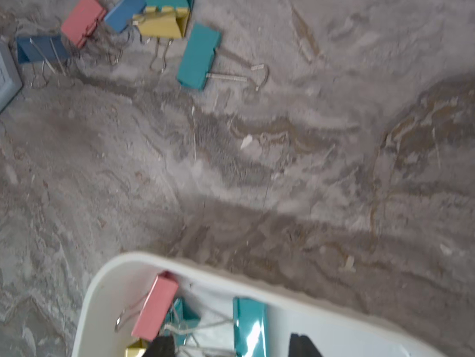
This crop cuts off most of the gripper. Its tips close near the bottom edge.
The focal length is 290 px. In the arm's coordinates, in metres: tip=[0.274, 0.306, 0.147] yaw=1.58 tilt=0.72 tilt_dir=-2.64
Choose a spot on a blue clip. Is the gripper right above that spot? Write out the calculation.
Blue clip: pixel (248, 310)
Going straight down, the gripper lands at: (302, 285)
Gap right in the image: about -0.036 m
Gap up in the image: about -0.016 m
Image right, in the arm's axes = (cos(yaw), sin(yaw)) = (cos(1.58), sin(1.58)) = (-0.009, 1.000)
Image up, in the arm's axes = (-sin(yaw), cos(yaw)) = (-1.000, -0.009)
Move = gap right * image right + gap up * image up = -0.036 * (-0.009, 1.000) + (-0.016) * (-1.000, -0.009) = (0.016, -0.036) m
Goal = tip + move = (0.274, 0.306) + (0.016, -0.036) = (0.290, 0.270) m
Length of the move = sqrt(0.016^2 + (-0.036)^2) = 0.039 m
Lined up (within 0.02 m)? 0.039 >= 0.02, so no
